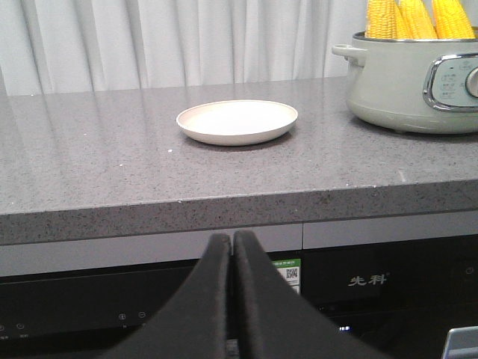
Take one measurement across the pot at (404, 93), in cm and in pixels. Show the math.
Actual size ≈ 12.6 cm
Edge pixels: (402, 131), (408, 39)
Size in the image = sqrt((408 - 402)^2 + (131 - 39)^2) = 92 px
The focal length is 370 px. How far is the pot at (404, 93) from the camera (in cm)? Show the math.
Depth = focal length * actual size / size in the image = 370 * 12.6 / 92 = 50.7 cm
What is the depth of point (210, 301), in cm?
7.8
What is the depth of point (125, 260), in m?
0.44
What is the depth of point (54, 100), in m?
0.90
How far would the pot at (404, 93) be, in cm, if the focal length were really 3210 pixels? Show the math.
Depth = focal length * actual size / size in the image = 3210 * 12.6 / 92 = 439.6 cm
